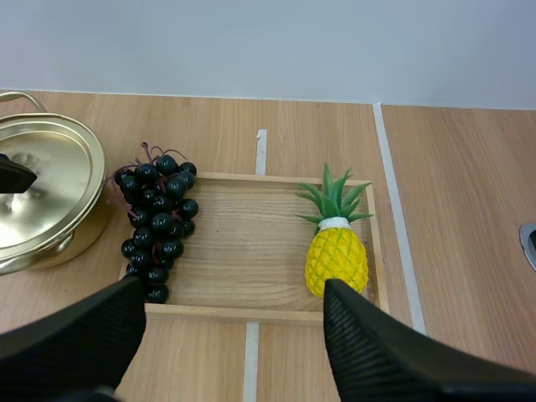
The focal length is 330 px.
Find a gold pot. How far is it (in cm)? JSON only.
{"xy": [53, 221], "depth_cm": 29.1}
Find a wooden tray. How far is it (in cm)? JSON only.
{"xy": [239, 270], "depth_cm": 34.0}
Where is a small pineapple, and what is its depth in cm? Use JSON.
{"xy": [336, 255], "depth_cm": 28.8}
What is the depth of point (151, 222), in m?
0.31
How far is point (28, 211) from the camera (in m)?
0.29
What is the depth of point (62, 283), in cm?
33.6
